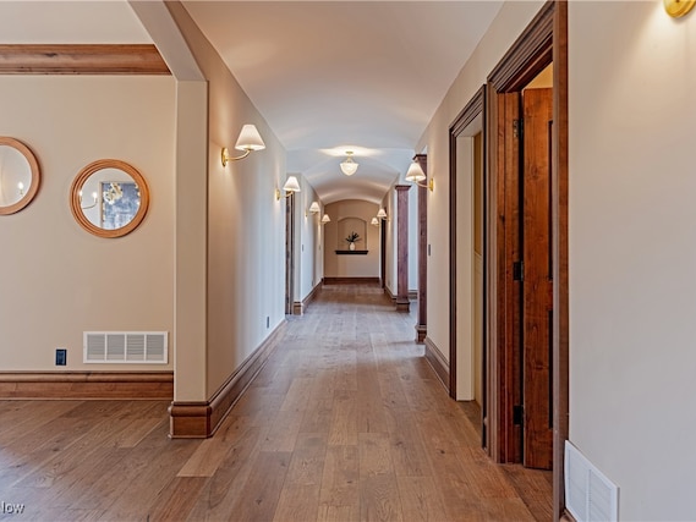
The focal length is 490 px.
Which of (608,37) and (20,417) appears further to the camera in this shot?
(20,417)

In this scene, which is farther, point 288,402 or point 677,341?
point 288,402

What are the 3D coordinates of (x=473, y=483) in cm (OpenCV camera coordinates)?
(61, 107, 235)

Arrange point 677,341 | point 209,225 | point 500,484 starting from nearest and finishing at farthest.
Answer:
point 677,341 → point 500,484 → point 209,225

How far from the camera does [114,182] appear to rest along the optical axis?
147 inches

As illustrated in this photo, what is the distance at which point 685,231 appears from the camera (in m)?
1.14

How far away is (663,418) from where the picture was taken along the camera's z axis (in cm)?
123

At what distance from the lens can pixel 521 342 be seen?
2.55 meters

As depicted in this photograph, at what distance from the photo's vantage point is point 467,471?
2.49 meters

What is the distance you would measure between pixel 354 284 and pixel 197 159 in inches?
520

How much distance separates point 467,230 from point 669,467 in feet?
8.53

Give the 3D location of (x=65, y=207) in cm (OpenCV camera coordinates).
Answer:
(-216, -41, 372)

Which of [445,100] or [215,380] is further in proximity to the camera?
[445,100]

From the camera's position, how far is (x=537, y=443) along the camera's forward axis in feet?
8.36

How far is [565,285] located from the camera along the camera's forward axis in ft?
5.77

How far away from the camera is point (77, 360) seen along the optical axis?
375cm

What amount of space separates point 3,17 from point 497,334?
350 centimetres

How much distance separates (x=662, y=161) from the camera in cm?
123

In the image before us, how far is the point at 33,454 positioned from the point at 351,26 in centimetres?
301

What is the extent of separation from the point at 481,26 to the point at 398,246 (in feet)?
22.0

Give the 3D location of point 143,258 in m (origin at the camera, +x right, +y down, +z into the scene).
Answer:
(-1.57, -0.02, 3.76)

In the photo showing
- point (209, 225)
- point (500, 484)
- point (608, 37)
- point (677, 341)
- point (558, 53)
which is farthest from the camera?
point (209, 225)

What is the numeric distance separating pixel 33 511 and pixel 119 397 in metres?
1.67
